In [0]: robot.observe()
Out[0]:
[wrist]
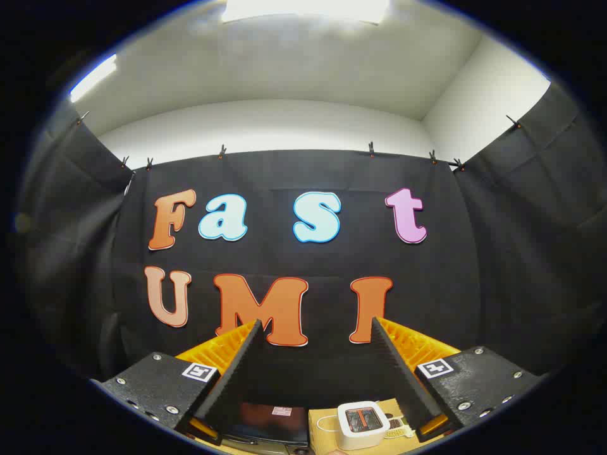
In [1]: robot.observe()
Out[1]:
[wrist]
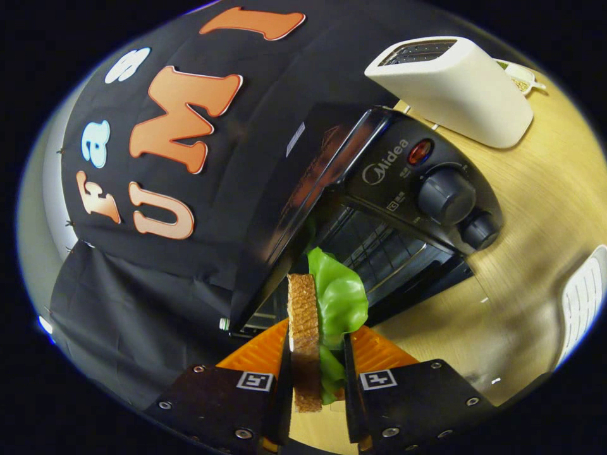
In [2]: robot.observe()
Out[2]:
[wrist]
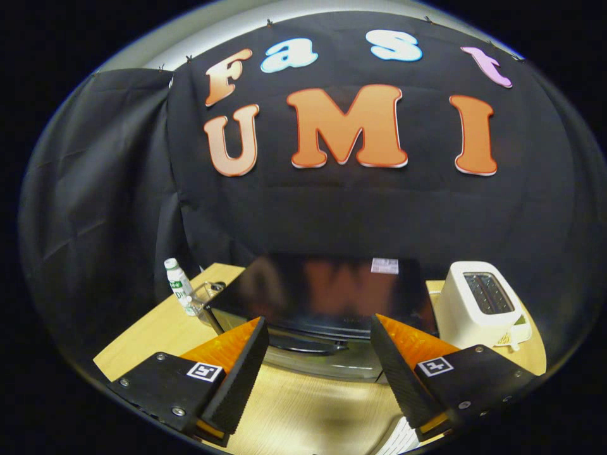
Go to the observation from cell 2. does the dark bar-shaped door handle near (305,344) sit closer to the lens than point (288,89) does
Yep.
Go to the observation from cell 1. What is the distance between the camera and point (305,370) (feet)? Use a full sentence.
The camera sees point (305,370) at a depth of 0.3 ft.
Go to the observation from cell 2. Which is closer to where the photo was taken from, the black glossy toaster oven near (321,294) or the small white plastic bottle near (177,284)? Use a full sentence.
Checking the black glossy toaster oven near (321,294) against the small white plastic bottle near (177,284), the one with less depth is the black glossy toaster oven.
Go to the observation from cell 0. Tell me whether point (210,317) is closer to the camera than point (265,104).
Yep.
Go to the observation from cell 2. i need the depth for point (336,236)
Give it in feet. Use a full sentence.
The camera is separated from point (336,236) by 2.2 ft.
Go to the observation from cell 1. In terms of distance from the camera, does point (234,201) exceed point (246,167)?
Yep.
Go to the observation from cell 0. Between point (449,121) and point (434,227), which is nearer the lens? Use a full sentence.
Weighing point (434,227) against point (449,121) for camera distance, the nearer is point (434,227).
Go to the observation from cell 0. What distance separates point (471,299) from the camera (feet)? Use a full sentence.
The camera is separated from point (471,299) by 1.9 ft.
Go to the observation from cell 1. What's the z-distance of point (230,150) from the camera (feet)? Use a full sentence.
In camera coordinates, point (230,150) has a depth of 1.7 ft.
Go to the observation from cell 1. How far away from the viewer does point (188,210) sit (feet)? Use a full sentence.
The estimated depth of point (188,210) from the camera is 2.2 ft.
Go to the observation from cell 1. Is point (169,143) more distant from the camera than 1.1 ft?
Yep.
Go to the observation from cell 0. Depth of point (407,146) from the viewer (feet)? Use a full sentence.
Measured from the camera, point (407,146) is 5.1 ft away.
